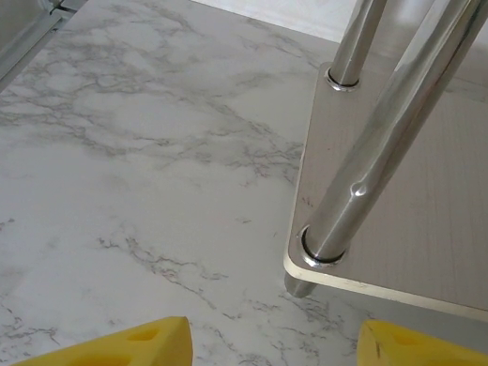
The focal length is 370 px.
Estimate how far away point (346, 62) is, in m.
0.285
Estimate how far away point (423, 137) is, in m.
0.287
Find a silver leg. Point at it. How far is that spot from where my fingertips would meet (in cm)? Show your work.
Where the fingertips would meet: pixel (276, 338), depth: about 9.5 cm
Silver leg: pixel (350, 58), depth: about 28.1 cm
Ahead = object depth - fingertip depth = 28.1 - 9.5 = 18.6 cm
Right of the fingertips: about 5.9 cm
Down from the fingertips: about -15.7 cm
Distance = sqrt(ahead^2 + right^2 + down^2) = sqrt(18.6^2 + 5.9^2 + (-15.7)^2) = 25.0 cm
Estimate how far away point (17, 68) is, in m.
0.348
